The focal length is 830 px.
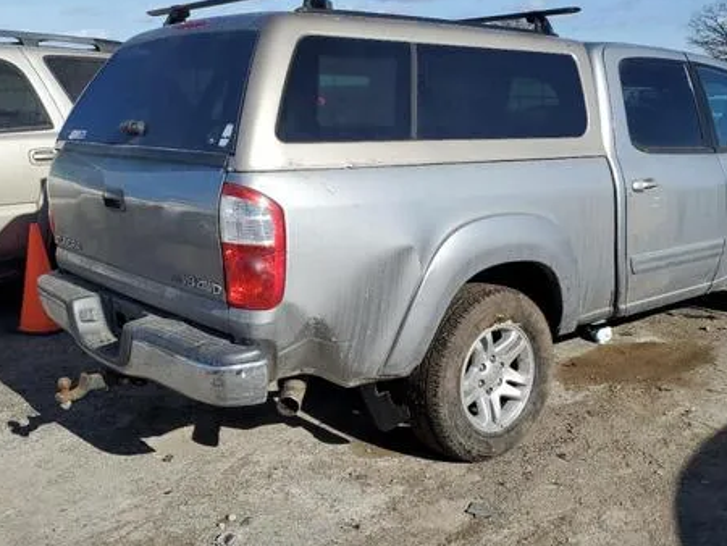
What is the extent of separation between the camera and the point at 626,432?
13.5ft

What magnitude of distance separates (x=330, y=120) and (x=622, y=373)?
8.97 feet

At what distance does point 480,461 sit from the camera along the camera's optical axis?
3803 millimetres

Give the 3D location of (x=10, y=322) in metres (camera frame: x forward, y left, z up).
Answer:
(6.25, 2.59, -0.36)

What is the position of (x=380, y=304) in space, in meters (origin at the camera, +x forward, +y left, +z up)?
(3.22, -0.07, -0.12)

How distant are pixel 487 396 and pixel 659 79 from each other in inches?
84.3

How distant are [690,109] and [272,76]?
2.82 m

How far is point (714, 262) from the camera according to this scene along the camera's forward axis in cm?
488

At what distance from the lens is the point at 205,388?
9.84 feet

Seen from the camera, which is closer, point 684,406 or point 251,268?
point 251,268

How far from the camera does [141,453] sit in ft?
13.3

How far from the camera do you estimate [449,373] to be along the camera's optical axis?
352 cm

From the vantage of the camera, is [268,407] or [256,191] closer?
[256,191]

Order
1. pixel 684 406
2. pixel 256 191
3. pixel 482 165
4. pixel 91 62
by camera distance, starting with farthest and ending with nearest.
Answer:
pixel 91 62, pixel 684 406, pixel 482 165, pixel 256 191

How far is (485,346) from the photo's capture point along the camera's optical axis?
3772 mm

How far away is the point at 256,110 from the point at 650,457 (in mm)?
2393

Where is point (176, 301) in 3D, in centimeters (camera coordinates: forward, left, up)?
(331, 73, -11)

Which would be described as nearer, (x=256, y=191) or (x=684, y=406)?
(x=256, y=191)

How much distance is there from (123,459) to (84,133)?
5.13 ft

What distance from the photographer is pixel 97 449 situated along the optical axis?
4.11m

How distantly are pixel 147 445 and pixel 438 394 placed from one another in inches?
60.9

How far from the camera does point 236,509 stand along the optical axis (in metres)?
3.49

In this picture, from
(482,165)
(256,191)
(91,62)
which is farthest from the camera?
(91,62)
